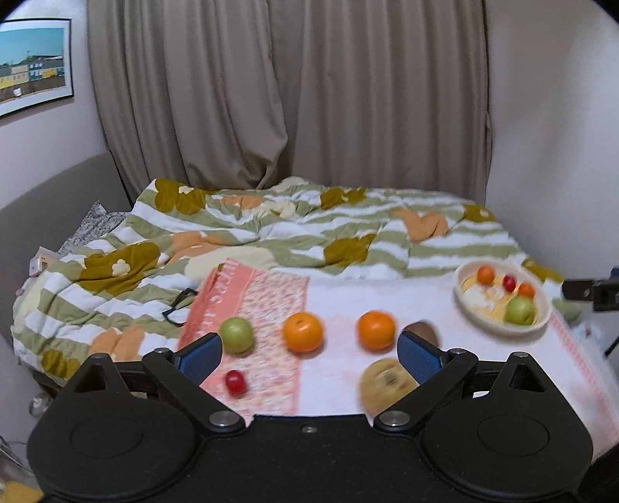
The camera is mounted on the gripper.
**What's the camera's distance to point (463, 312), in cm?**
43.2 cm

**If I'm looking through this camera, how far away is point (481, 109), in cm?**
113.9 cm

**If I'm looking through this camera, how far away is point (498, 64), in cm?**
92.4 cm

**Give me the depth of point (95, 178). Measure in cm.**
116.7 cm

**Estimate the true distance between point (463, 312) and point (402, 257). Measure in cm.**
44.7 cm

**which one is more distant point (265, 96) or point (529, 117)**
Point (265, 96)

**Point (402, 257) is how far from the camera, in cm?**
86.5 cm

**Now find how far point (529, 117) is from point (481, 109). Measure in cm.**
35.0 cm

